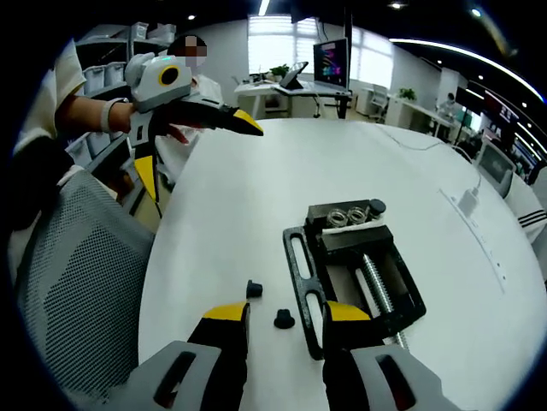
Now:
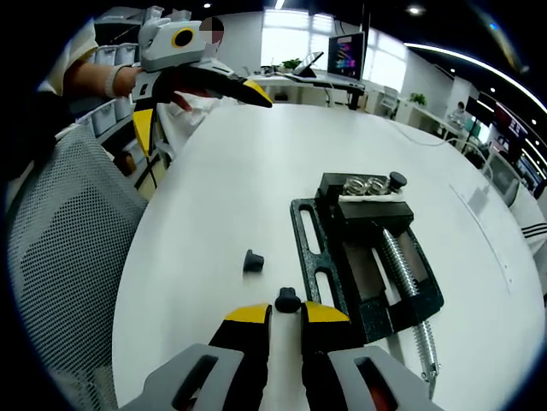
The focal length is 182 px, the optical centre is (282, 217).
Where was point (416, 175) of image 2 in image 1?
[404, 185]
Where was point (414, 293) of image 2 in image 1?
[389, 310]
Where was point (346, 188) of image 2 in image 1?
[328, 221]
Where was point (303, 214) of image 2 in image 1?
[294, 242]
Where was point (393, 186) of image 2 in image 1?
[372, 213]
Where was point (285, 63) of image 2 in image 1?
[272, 70]
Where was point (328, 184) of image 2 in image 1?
[313, 217]
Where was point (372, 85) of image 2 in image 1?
[361, 84]
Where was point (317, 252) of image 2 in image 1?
[307, 276]
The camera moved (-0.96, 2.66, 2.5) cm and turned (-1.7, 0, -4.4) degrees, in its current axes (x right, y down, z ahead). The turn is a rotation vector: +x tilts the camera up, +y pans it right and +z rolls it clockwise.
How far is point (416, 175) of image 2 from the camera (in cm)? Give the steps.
Same point in image 1: (404, 185)
Lens distortion: too large to triangulate
Estimated depth ≈ 27.7 cm
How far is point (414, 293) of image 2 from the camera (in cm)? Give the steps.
Same point in image 1: (389, 310)
Lens distortion: too large to triangulate
Estimated depth ≈ 9.3 cm
